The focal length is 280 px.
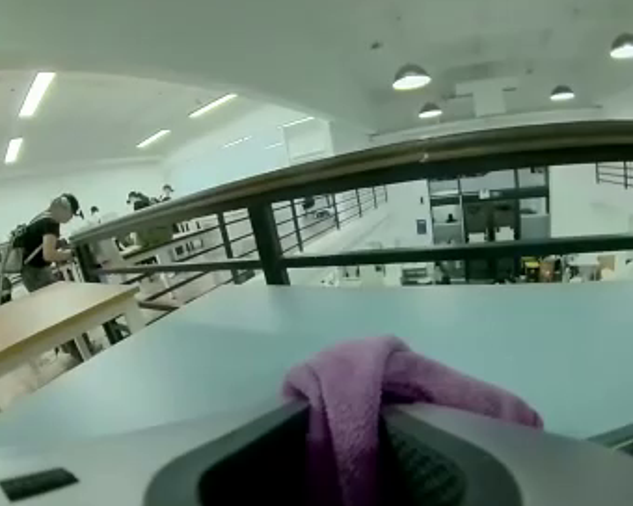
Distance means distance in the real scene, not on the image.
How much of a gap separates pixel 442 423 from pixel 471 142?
0.527 metres

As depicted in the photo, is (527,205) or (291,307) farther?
(527,205)

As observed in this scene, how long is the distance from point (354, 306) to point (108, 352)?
1.561 ft

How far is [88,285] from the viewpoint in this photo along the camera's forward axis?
1.168 metres

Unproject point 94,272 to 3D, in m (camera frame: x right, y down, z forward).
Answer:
(-1.326, 0.114, 1.450)

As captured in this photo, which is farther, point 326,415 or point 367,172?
point 367,172

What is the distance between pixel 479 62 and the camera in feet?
12.701

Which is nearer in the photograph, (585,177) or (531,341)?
(531,341)

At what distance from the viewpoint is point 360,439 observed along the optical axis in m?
0.086

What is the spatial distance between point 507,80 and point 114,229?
629.1 cm

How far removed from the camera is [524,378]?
8.93 inches

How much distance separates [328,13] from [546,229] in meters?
6.649

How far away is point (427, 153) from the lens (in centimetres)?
50.1

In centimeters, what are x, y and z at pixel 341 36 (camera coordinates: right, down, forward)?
(29.4, -292.3, 322.4)

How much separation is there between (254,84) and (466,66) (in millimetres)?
3751

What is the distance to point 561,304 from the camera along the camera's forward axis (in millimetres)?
323

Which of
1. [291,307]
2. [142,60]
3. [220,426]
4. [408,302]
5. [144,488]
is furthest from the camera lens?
[142,60]

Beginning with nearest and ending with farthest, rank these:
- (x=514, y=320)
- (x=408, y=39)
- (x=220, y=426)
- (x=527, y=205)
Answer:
(x=220, y=426), (x=514, y=320), (x=408, y=39), (x=527, y=205)

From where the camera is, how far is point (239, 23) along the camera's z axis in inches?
91.16

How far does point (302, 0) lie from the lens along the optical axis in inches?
98.03

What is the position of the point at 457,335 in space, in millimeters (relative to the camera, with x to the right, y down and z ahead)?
(182, 108, 331)

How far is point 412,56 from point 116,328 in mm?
5106

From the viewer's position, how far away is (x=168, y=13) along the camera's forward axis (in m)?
1.781
